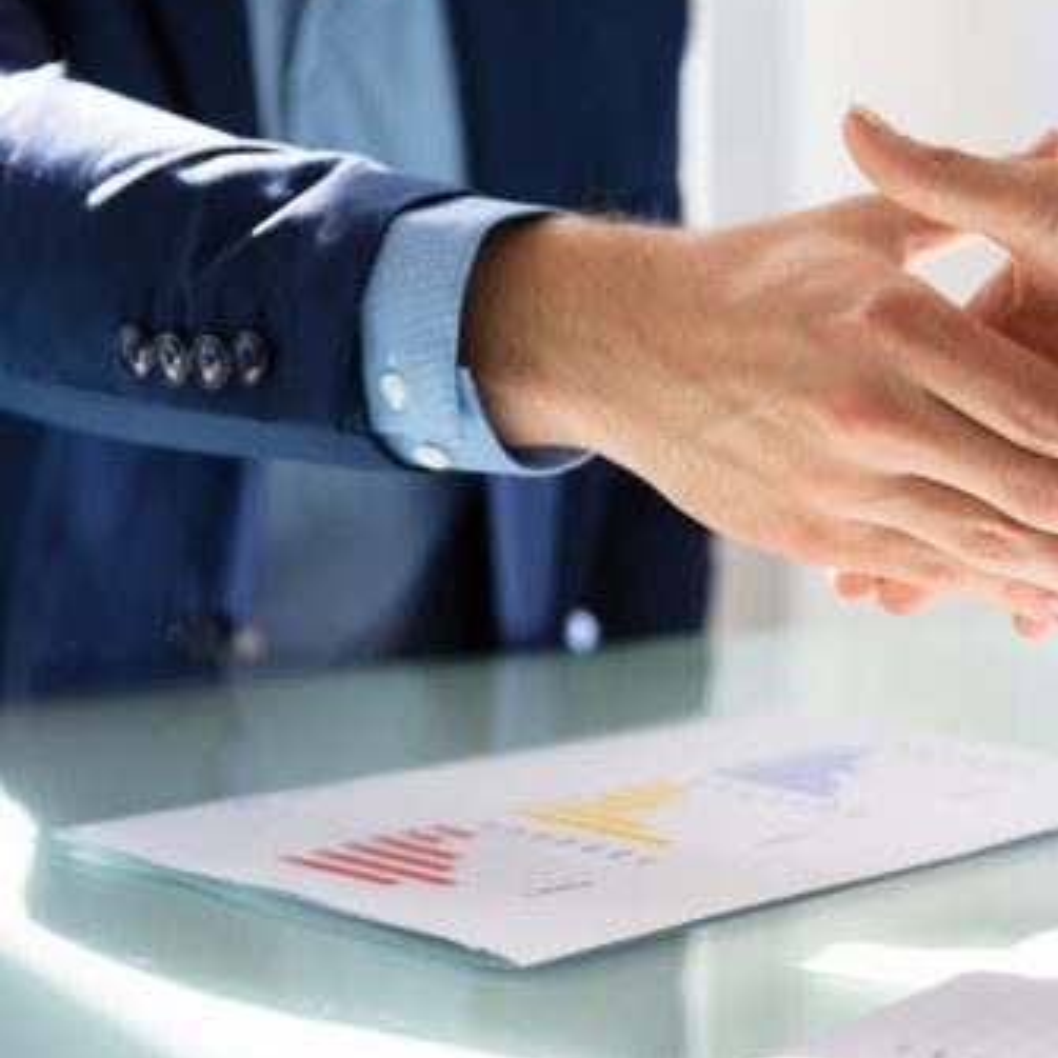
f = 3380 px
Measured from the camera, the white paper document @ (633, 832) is 102.9 centimeters away.
